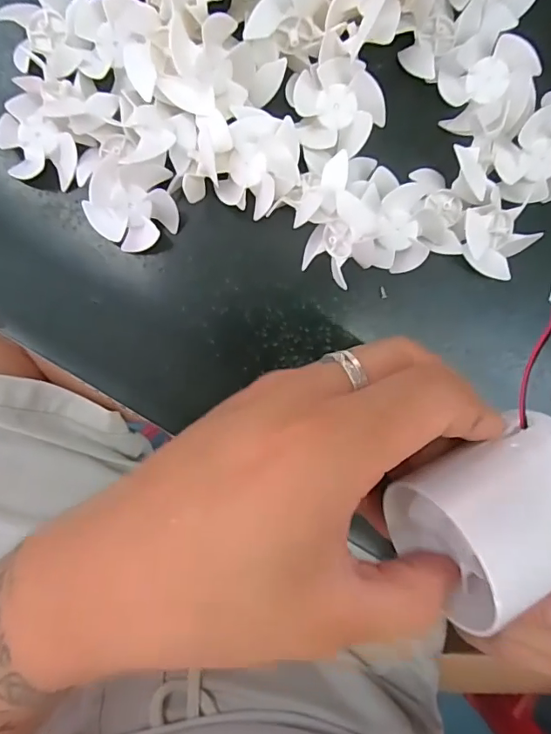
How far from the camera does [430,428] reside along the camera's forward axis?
0.135m

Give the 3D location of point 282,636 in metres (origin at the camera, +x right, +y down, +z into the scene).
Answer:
(0.002, 0.072, 0.131)

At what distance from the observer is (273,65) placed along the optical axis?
0.732ft

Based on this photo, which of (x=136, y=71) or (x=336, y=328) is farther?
(x=336, y=328)

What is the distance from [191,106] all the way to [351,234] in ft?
0.291

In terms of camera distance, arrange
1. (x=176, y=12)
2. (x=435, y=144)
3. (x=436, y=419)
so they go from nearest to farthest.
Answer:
(x=436, y=419) < (x=176, y=12) < (x=435, y=144)

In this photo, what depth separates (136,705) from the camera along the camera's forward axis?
298 millimetres

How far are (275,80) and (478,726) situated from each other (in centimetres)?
137.5

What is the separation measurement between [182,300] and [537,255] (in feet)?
0.586

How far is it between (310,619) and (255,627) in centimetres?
1.5

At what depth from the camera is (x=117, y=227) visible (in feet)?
0.737

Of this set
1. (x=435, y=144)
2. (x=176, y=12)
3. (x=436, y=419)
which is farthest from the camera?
(x=435, y=144)

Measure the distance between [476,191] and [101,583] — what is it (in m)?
0.211

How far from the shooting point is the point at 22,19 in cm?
22.1

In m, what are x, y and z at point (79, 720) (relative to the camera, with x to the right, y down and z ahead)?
(-0.116, 0.209, 0.291)

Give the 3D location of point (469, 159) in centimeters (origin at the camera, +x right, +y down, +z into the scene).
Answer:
(8.6, -9.2, 21.9)

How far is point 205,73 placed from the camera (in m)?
0.207

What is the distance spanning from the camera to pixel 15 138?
0.737 feet

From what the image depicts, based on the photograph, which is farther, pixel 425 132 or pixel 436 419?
pixel 425 132

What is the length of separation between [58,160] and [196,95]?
0.239 ft

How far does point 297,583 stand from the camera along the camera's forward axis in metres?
0.131

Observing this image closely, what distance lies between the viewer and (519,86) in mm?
216

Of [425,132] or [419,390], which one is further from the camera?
[425,132]
